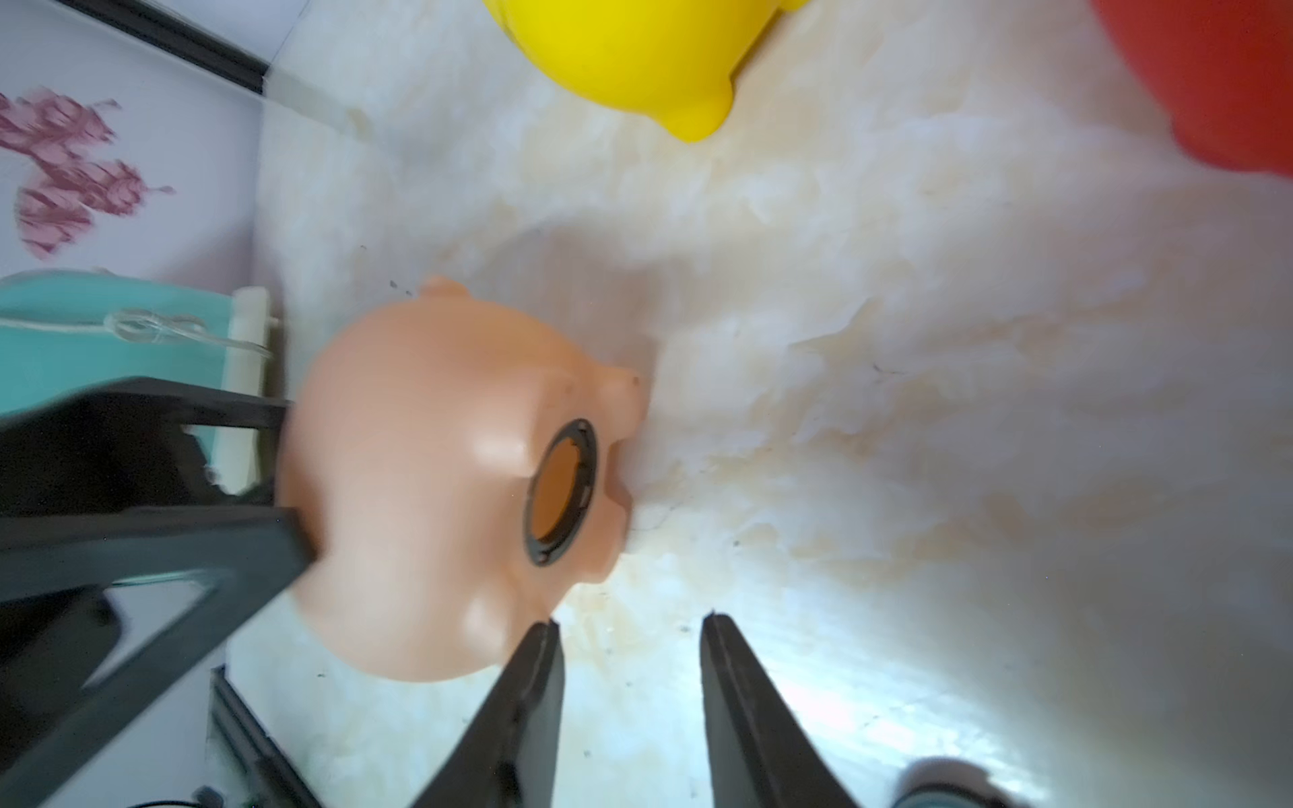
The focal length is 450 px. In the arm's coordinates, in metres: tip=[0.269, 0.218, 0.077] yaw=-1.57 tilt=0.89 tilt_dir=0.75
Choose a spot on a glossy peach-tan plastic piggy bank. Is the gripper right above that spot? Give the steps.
Glossy peach-tan plastic piggy bank: at (455, 422)
Going straight down, the gripper lands at: (767, 581)
Offset right in the image ≈ -0.041 m
Offset up in the image ≈ 0.044 m
Image right, in the arm's axes = (cos(yaw), sin(yaw)) = (cos(-1.57), sin(-1.57)) = (0.001, -1.000)
Image up, in the arm's axes = (-sin(yaw), cos(yaw)) = (1.000, 0.001)
Move = offset right × image right + offset up × image up = -0.041 × (0.001, -1.000) + 0.044 × (1.000, 0.001) = (0.044, 0.041) m
Target = tip + move = (0.269, 0.218) + (0.044, 0.041) = (0.313, 0.259) m
Length of the move = √(0.044² + 0.041²) = 0.060 m
Lined up (within 0.02 m)? 0.060 ≥ 0.02, so no
